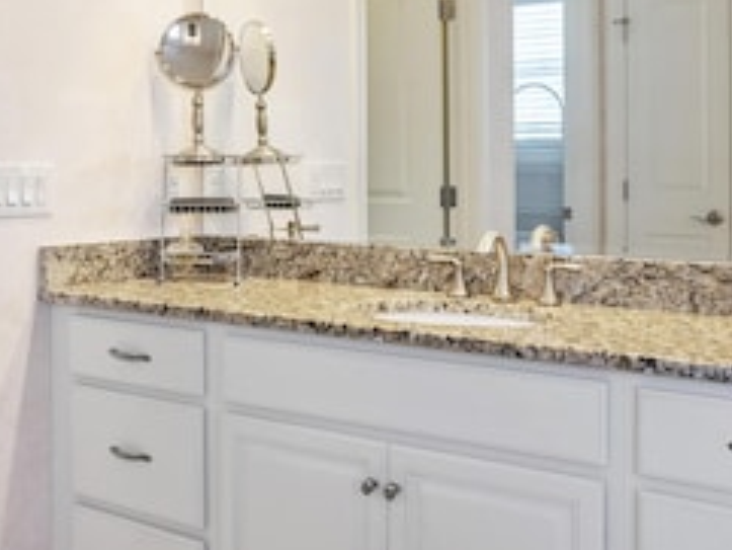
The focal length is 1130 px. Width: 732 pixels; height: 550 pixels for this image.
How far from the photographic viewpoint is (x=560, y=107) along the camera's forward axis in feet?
8.42

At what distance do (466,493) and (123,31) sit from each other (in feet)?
4.71

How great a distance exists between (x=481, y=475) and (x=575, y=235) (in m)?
0.71

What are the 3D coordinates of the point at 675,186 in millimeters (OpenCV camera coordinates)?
(607, -184, 2418)

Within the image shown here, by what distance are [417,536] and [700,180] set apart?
91 cm

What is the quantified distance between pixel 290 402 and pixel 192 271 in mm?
703

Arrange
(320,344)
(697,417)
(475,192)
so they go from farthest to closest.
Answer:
1. (475,192)
2. (320,344)
3. (697,417)

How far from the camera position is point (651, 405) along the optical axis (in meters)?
1.87

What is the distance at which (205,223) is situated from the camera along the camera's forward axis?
9.81ft

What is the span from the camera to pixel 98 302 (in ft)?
8.20

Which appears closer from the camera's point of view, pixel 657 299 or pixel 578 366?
pixel 578 366

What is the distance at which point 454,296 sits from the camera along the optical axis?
8.63 ft

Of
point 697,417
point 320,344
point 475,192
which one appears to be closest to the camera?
point 697,417

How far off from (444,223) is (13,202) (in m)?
1.01

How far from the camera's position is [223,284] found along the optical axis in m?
2.75

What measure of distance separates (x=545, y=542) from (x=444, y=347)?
35 centimetres

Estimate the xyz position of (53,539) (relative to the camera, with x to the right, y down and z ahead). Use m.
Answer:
(-0.74, 0.63, 2.67)

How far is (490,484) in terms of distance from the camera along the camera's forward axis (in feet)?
6.63

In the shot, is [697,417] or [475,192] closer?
[697,417]

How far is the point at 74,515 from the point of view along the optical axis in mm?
2621

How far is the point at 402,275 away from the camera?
276 centimetres

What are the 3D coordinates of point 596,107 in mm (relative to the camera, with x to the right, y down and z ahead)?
(481, -362, 2523)

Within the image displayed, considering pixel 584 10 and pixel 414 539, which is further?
pixel 584 10
